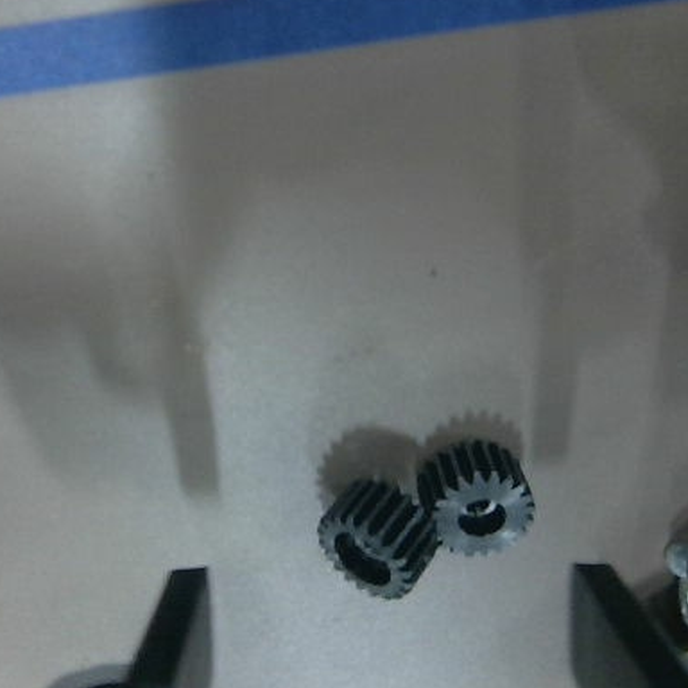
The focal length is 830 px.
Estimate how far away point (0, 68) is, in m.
0.126
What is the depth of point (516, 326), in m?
0.155
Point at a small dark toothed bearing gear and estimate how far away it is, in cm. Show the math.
Location: (377, 534)
Edges: (335, 504), (421, 571)
Span in the image = sqrt((421 - 335)^2 + (571 - 504)^2) = 109 px
Real span: about 2.1 cm
Depth = focal length * real span / span in the image = 830 * 2.1 / 109 = 16.0 cm
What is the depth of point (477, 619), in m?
0.190
